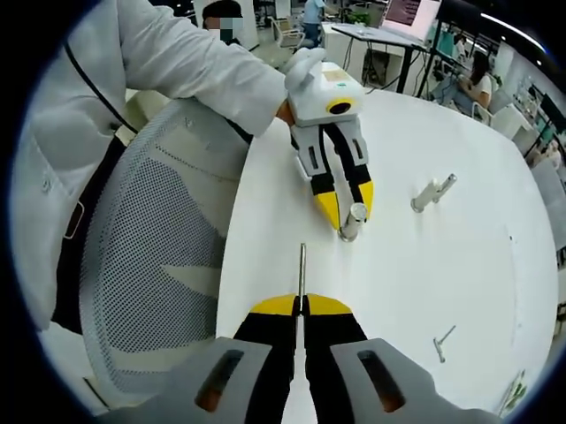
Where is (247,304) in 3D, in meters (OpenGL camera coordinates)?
(-0.057, -0.110, -0.206)

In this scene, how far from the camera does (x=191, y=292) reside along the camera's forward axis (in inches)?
8.74

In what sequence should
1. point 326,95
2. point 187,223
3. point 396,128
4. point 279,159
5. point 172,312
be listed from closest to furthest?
point 326,95 → point 172,312 → point 187,223 → point 279,159 → point 396,128

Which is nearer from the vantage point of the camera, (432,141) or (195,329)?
(195,329)

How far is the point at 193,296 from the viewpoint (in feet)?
0.729

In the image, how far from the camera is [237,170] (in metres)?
0.333

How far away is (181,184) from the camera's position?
9.34 inches

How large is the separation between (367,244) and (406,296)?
9.0 cm

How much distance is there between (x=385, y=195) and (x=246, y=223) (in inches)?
8.27

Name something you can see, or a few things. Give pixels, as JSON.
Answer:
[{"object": "thin steel cotter pin", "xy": [302, 269]}]

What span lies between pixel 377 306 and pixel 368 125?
0.338 metres

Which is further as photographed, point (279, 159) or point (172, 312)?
point (279, 159)

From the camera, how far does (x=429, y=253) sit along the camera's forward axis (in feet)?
0.705

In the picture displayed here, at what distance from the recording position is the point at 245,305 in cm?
20.5

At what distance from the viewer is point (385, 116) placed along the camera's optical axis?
36.0cm

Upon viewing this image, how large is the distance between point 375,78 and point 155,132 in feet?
8.550

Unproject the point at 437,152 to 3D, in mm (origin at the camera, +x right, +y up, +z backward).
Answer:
(313, 135, -304)

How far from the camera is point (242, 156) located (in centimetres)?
33.5
